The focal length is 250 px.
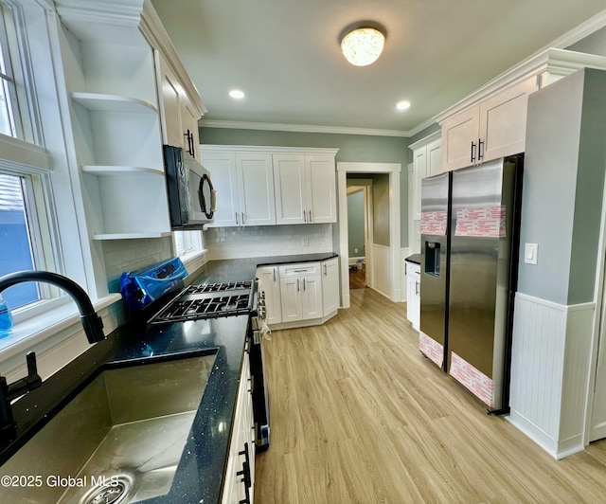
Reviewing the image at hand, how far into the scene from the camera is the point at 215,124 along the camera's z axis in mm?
3229

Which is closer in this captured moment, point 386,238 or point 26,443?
point 26,443

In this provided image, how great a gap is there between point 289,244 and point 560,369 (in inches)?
113

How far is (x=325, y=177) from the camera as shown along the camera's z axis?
3332 millimetres

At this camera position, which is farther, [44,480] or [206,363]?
[206,363]

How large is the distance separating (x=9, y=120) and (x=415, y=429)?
2.53 m

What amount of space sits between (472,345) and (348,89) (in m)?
2.58

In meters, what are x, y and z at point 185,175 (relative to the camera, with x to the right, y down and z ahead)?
(-0.65, -0.42, 1.37)

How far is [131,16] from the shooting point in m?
1.05

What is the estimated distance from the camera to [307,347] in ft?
8.86

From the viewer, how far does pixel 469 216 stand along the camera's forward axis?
5.54 feet

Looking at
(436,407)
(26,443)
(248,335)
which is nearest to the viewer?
(26,443)

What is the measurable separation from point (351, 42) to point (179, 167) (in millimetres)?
1496

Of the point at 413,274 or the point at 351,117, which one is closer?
the point at 413,274

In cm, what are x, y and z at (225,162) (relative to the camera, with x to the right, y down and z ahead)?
(-96, -111, 305)

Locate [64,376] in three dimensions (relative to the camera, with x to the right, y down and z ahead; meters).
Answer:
(-0.80, 0.42, 0.83)

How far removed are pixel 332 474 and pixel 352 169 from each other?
3446 millimetres

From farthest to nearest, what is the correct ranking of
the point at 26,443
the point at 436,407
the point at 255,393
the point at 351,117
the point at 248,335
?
the point at 351,117
the point at 436,407
the point at 255,393
the point at 248,335
the point at 26,443

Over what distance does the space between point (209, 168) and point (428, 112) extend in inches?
114

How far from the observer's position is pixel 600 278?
1353 mm

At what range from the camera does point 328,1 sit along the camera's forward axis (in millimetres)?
1507

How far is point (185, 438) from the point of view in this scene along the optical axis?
851mm

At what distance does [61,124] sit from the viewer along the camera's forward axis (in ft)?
3.28
